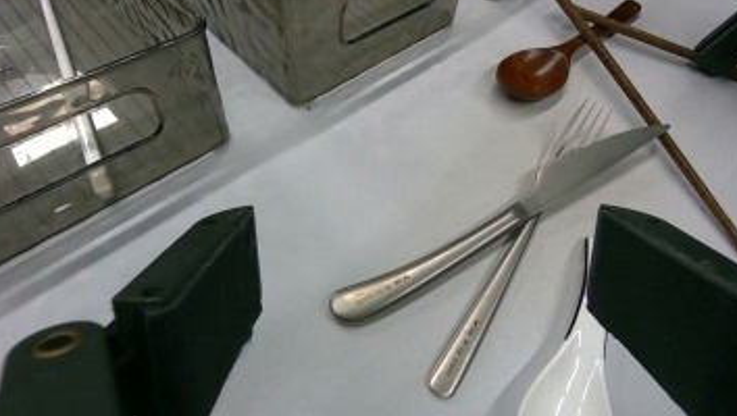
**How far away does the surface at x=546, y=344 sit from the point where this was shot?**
210 mm, roughly.

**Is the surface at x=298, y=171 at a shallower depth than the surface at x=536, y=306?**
No

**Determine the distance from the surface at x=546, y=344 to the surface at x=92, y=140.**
I get 253 mm.

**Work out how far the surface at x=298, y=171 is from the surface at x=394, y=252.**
Best guess: 72 mm.

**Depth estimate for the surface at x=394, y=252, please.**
Roughly 231 mm.

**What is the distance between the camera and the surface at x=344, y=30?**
Close to 258 mm.

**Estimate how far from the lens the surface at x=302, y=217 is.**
It's roughly 240 mm from the lens.

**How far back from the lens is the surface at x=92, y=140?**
I'd say 244 mm.

